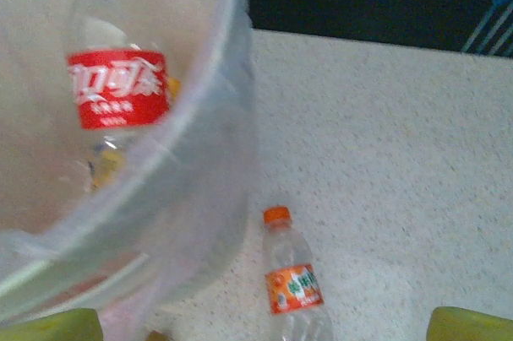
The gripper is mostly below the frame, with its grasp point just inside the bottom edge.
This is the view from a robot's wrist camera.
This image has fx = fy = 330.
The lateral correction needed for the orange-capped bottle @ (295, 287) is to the right.
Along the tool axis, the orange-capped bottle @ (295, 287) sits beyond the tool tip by 182 mm.
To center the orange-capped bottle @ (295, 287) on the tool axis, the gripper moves 34 mm right and 143 mm down.
